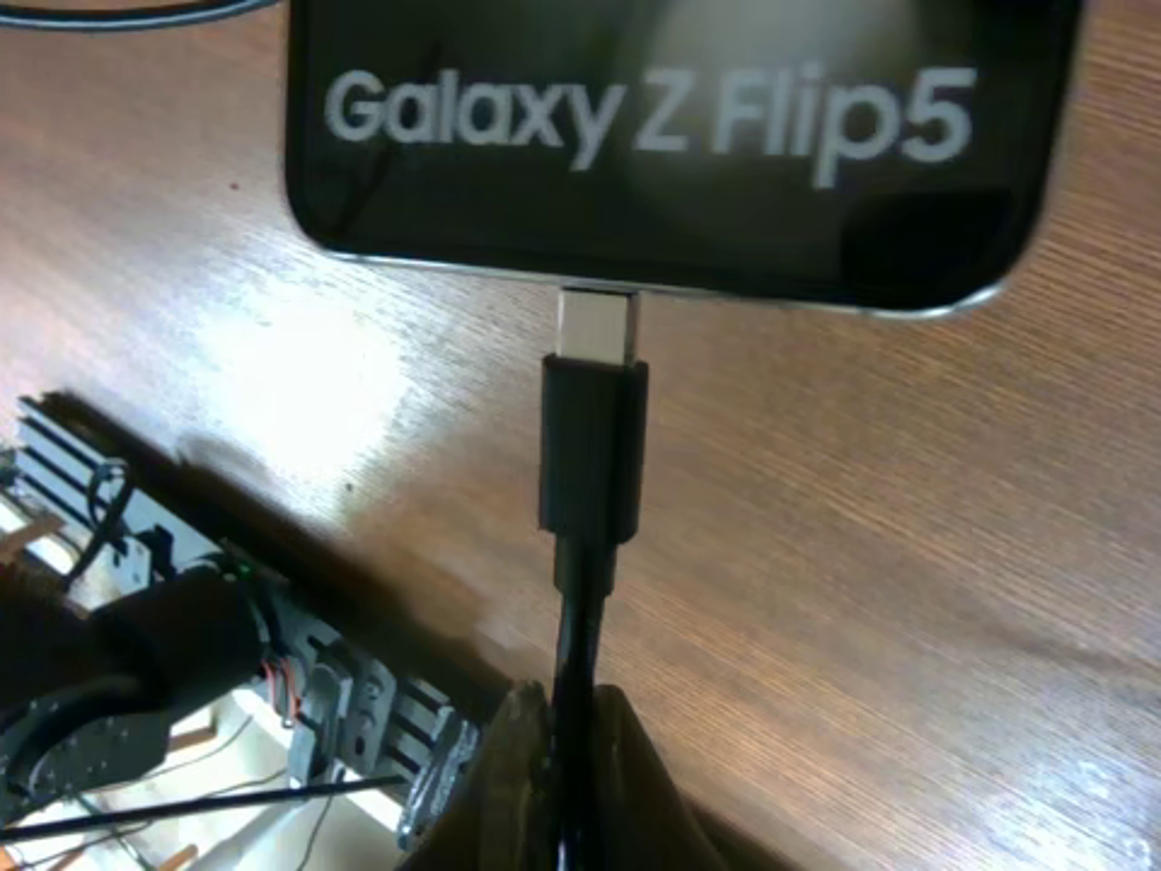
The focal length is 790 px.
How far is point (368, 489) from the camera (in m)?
0.372
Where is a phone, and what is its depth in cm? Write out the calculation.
Location: (760, 148)
Endpoints: (286, 157), (1050, 157)
Size in pixels = 1050 - 286 = 764 px
Actual size ≈ 6.7 cm
Distance = focal length * actual size / size in pixels = 790 * 6.7 / 764 = 6.9 cm
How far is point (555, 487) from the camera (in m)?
0.091
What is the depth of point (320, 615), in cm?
36.6
